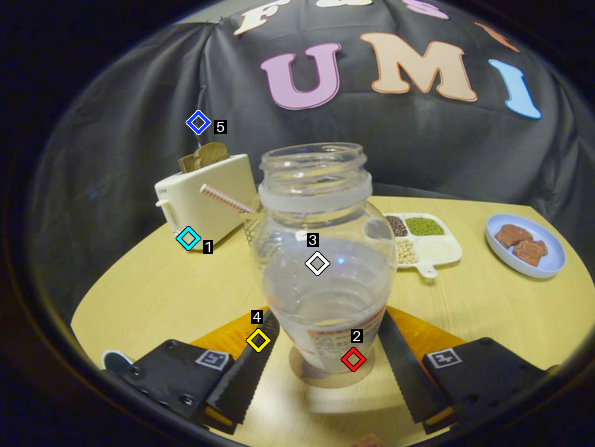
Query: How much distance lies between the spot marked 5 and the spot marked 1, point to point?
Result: In the real scene, the spot marked 5 and the spot marked 1 are separated by 787 millimetres, point to point.
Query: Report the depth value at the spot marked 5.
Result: The spot marked 5 has a depth from the camera of 789 millimetres.
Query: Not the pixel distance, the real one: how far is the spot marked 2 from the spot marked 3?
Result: Going straight from the spot marked 2 to the spot marked 3 covers 98 millimetres.
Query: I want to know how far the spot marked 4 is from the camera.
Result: The camera sees the spot marked 4 at a depth of 93 millimetres.
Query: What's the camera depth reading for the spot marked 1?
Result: From the lens, the spot marked 1 is about 357 millimetres away.
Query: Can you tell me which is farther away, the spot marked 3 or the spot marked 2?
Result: Measured from the camera, the farther of the spot marked 3 and the spot marked 2 is the spot marked 2.
